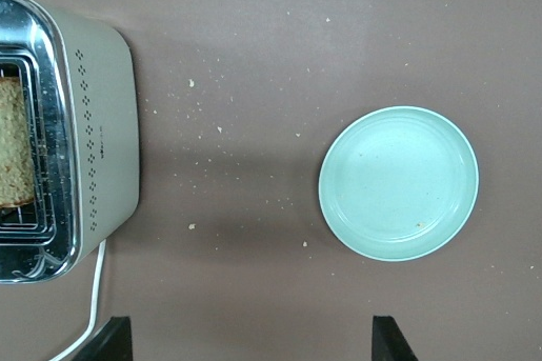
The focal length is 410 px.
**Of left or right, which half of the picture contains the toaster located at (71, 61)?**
Left

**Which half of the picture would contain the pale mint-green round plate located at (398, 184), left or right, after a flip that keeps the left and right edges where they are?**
Right

